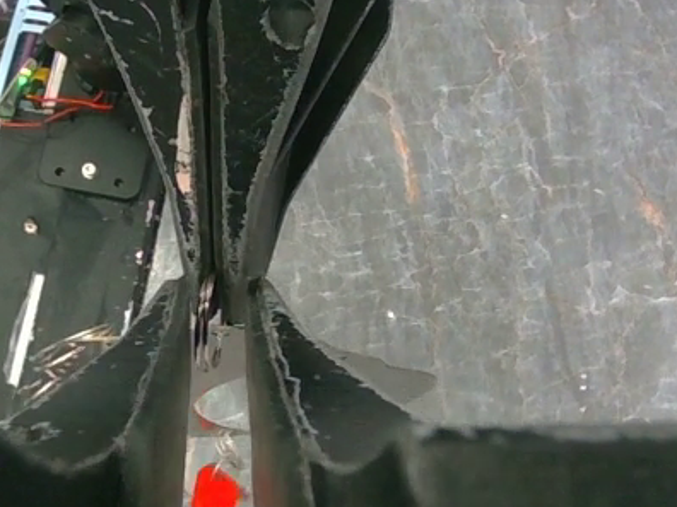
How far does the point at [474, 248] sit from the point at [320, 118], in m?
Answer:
0.363
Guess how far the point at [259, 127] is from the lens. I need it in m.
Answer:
0.128
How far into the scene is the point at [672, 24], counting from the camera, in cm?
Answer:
58.5
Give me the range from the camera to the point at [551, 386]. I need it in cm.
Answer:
50.6
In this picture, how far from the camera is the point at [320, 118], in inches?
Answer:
6.6
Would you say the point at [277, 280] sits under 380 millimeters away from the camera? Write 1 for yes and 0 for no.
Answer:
0
